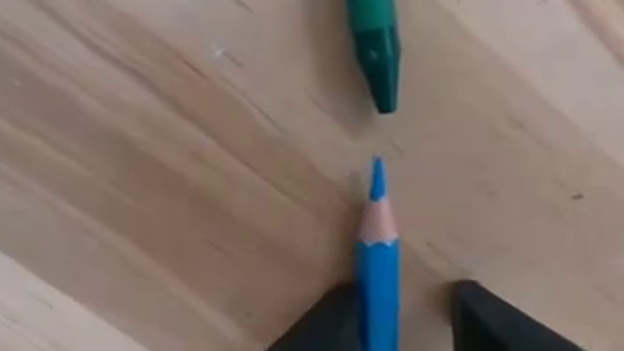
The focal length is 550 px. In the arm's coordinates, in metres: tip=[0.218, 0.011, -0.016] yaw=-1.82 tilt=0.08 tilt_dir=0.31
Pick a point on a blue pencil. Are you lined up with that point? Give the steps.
Blue pencil: pixel (376, 248)
Going straight down, the gripper lands at: (411, 304)
Offset right in the picture ≈ -0.007 m
Offset up in the picture ≈ 0.015 m
Picture right, in the arm's axes = (cos(yaw), sin(yaw)) = (cos(-1.82), sin(-1.82)) = (-0.247, -0.969)
Picture up, in the arm's axes = (-sin(yaw), cos(yaw)) = (0.969, -0.247)
Move = offset right × picture right + offset up × picture up = -0.007 × (-0.247, -0.969) + 0.015 × (0.969, -0.247) = (0.016, 0.003) m
Target = tip + move = (0.218, 0.011) + (0.016, 0.003) = (0.234, 0.014) m
Distance to move = √(0.016² + 0.003²) = 0.016 m
Lined up (within 0.02 m)? 0.016 < 0.02, so yes
